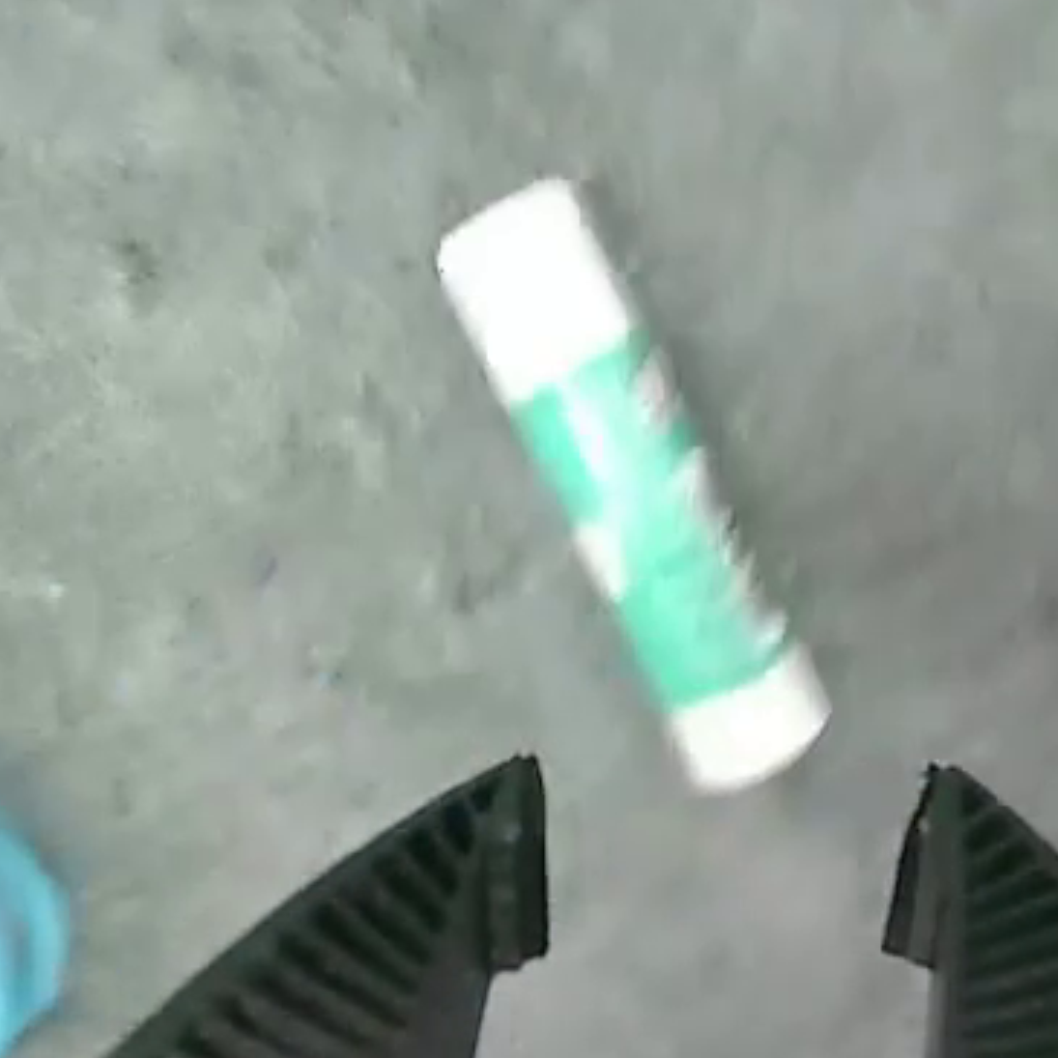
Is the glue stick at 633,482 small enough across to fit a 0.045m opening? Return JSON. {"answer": true}
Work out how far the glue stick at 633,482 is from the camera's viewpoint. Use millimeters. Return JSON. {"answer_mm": 177}
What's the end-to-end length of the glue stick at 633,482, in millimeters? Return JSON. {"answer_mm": 87}
